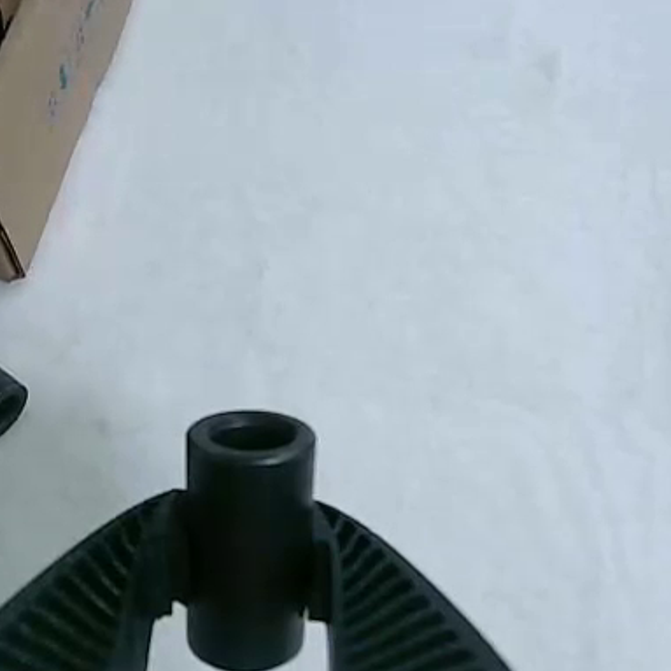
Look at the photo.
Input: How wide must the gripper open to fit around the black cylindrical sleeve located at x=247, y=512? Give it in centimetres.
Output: About 1.9 cm, judging by the image.
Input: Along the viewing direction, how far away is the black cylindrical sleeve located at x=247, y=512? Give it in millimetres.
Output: Somewhere near 118 mm.
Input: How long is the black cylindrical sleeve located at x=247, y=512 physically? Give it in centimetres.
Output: About 4.2 cm.
